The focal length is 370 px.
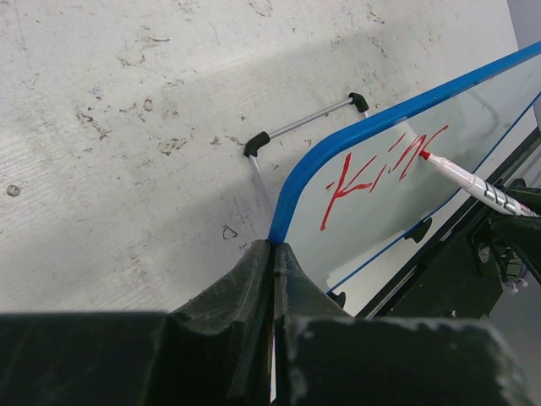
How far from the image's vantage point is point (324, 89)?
35.5cm

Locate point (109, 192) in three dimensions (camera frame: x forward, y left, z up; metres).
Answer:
(0.245, 0.106, 0.007)

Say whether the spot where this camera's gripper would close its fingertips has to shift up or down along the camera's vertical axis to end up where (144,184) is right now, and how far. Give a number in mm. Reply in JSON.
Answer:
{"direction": "up", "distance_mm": 31}

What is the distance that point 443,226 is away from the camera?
1.523 ft

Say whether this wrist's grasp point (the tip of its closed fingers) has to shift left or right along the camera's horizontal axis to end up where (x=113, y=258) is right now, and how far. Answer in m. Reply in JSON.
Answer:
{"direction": "left", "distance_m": 0.105}

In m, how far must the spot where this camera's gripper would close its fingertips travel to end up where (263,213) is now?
0.162

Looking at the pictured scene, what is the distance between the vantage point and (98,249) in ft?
0.787

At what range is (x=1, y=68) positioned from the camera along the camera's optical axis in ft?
0.709

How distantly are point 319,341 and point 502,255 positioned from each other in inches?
24.03

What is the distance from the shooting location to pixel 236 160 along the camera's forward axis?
11.74 inches

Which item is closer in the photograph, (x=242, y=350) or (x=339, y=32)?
(x=242, y=350)

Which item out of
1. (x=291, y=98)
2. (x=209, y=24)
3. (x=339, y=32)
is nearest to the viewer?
(x=209, y=24)

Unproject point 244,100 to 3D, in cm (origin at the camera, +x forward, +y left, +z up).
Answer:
(30.5, 2.1, 8.5)

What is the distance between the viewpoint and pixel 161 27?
0.882 ft

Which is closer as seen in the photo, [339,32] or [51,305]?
[51,305]

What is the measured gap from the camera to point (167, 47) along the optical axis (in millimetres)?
271

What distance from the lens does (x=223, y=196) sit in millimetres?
291

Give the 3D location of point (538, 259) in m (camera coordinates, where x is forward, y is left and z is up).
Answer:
(0.205, -0.157, -0.033)

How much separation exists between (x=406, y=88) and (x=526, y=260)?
0.915 ft

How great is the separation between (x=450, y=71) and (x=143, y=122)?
421 millimetres

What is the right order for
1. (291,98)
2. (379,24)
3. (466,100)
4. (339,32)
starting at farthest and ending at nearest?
(379,24) > (339,32) > (291,98) > (466,100)

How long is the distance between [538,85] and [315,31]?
19.5 centimetres

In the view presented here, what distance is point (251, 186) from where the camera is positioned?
0.305m

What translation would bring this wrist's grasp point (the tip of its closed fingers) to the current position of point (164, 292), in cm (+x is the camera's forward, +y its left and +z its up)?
(11.3, 7.7, -4.5)

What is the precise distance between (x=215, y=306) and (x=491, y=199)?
0.178m

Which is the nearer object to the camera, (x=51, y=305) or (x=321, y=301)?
(x=321, y=301)

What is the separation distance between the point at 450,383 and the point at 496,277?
604 millimetres
